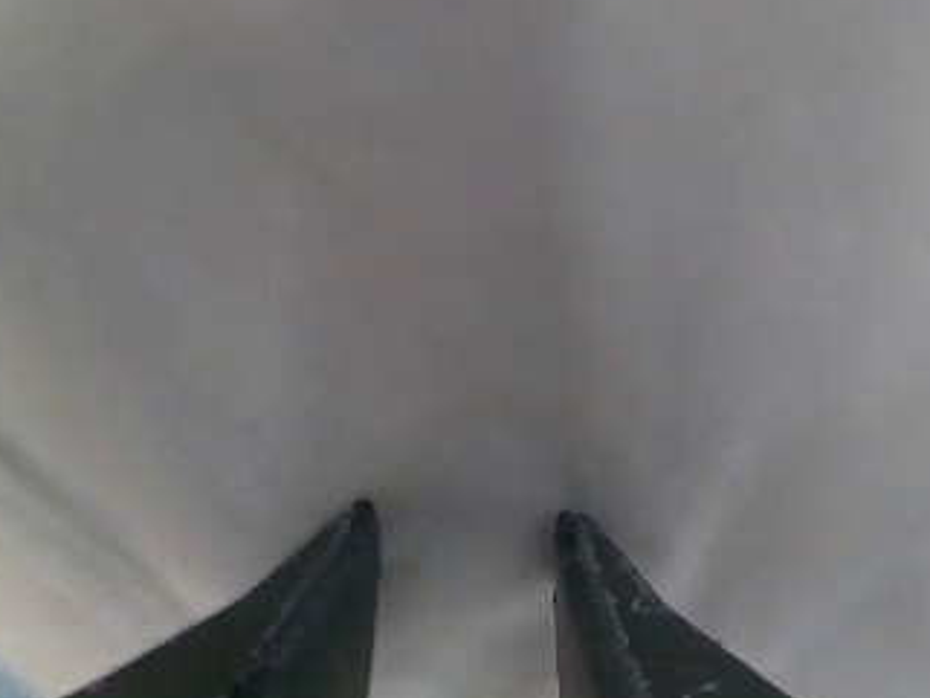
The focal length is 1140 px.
pointing line of jaws within 4 cm of the tan cloth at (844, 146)
True or false?
Answer: false
